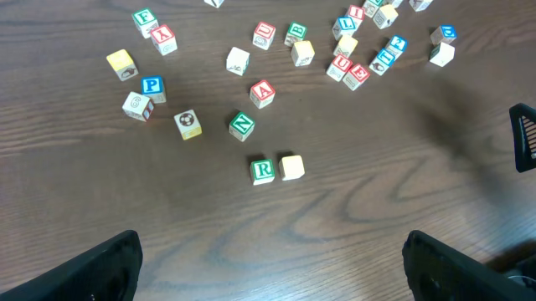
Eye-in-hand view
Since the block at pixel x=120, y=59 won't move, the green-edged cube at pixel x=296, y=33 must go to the left in the image to meet it.
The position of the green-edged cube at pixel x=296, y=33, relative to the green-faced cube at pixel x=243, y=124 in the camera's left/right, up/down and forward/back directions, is 89 millimeters to the right, 170 millimeters up and 69 millimeters forward.
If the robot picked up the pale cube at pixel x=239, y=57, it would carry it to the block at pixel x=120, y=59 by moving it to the left in the frame.
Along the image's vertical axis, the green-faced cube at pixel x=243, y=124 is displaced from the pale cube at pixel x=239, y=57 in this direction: down.
